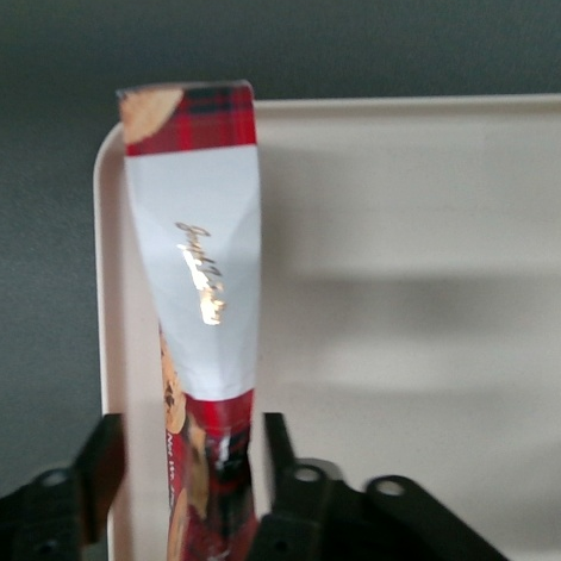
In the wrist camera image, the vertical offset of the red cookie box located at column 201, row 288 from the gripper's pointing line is 55 mm up.
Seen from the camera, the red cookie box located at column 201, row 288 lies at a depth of 130 mm.
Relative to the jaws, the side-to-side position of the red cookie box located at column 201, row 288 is 6 mm right.
